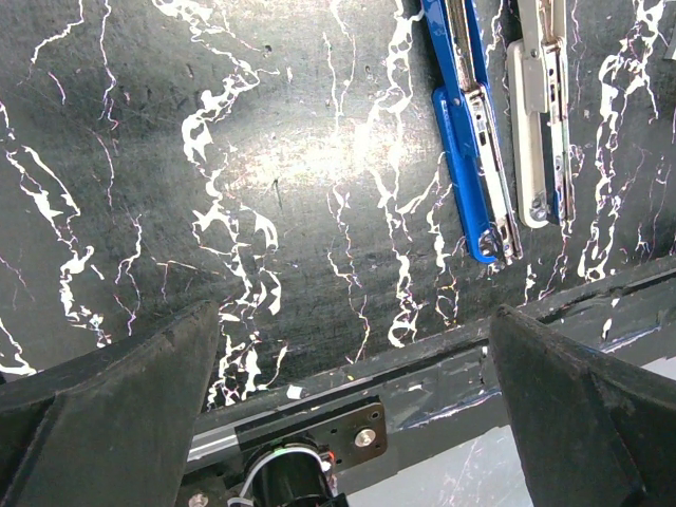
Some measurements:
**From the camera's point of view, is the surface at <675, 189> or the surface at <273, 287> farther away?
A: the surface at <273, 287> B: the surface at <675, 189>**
B

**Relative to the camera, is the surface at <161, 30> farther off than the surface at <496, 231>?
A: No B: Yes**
A

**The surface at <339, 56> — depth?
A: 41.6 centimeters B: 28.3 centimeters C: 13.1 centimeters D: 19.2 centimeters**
B

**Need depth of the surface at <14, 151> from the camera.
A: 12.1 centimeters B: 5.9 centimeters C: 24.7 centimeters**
C

